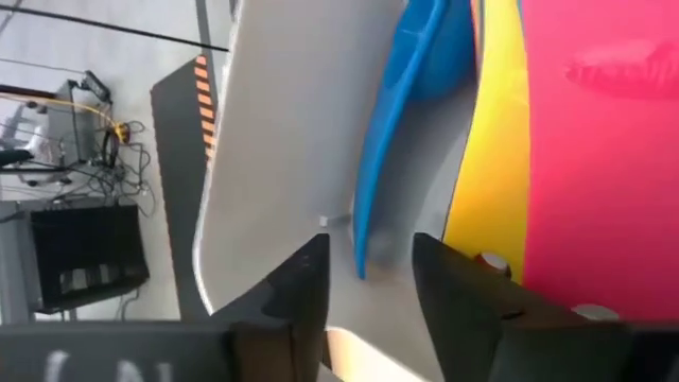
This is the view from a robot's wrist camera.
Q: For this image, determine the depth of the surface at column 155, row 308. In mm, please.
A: The camera is 1846 millimeters from the surface at column 155, row 308.
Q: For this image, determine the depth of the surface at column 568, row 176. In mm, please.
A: The camera is 74 millimeters from the surface at column 568, row 176.
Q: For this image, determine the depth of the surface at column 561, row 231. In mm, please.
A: The camera is 76 millimeters from the surface at column 561, row 231.
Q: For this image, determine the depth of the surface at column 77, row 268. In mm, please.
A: The camera is 1631 millimeters from the surface at column 77, row 268.
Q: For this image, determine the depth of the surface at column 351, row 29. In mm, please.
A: The camera is 151 millimeters from the surface at column 351, row 29.
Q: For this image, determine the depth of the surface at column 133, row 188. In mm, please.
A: The camera is 1899 millimeters from the surface at column 133, row 188.
